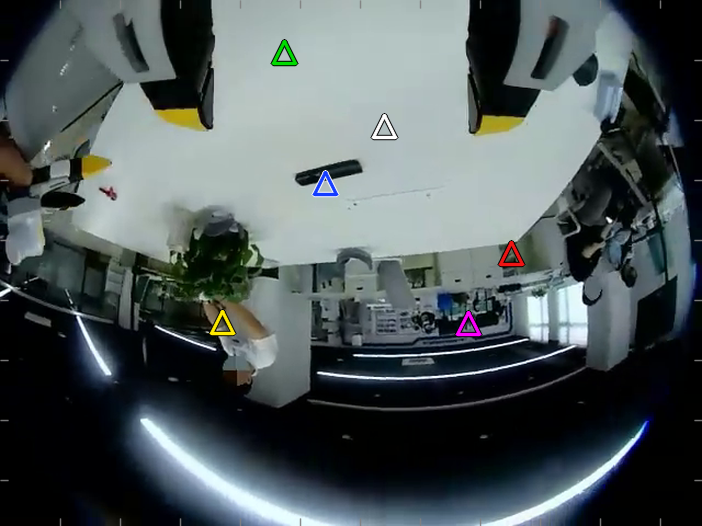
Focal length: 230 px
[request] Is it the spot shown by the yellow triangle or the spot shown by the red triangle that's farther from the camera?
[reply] spot shown by the red triangle
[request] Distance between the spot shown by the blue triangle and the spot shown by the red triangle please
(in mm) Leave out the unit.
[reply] 3281
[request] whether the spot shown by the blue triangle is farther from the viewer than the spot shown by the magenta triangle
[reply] no
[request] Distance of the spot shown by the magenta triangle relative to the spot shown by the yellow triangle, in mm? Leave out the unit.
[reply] 4584
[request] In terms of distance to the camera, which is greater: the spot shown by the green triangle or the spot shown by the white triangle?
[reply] spot shown by the white triangle
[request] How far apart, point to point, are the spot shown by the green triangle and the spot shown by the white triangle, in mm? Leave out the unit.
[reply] 208
